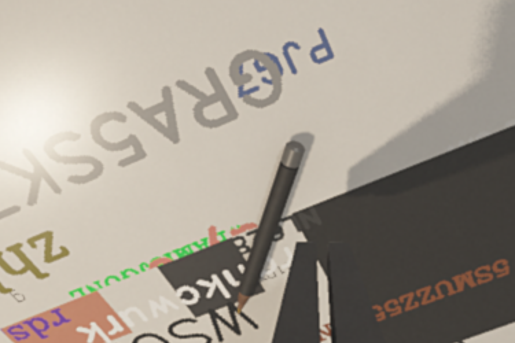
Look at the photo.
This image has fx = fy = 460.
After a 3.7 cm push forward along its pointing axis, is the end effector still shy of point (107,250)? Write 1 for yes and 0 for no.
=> 0
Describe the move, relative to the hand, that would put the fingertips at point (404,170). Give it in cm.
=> right: 3.4 cm; up: 1.6 cm; forward: 2.9 cm
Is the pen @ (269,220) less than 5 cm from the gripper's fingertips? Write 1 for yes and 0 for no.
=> 1
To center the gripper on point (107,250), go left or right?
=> left
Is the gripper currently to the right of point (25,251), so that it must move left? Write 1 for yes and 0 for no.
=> 1
